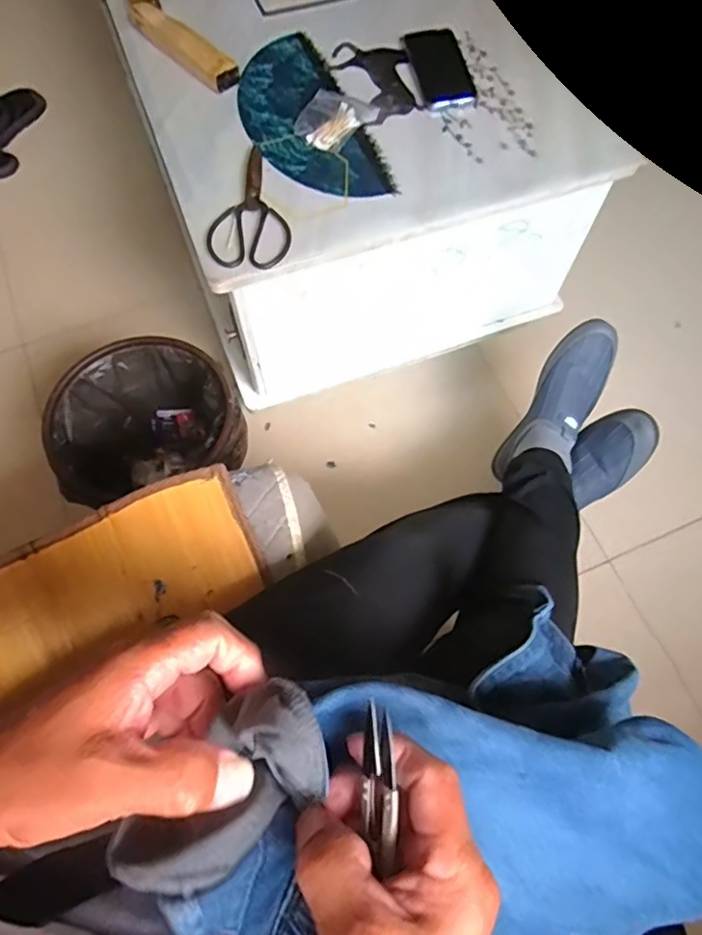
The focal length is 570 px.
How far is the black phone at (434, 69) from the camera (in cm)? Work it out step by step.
Edges: (426, 30), (453, 107)
Real span across the line of sight ~ 11.7 cm
Span in the image = sqrt((453 - 426)**2 + (107 - 30)**2) = 82 px
Distance = focal length * real span / span in the image = 570 * 11.7 / 82 = 81.3 cm
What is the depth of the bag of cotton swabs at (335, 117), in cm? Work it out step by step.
Edges: (316, 93), (374, 122)
Real span across the line of sight ~ 8.8 cm
Span in the image = sqrt((374 - 316)**2 + (122 - 93)**2) = 65 px
Distance = focal length * real span / span in the image = 570 * 8.8 / 65 = 77.2 cm
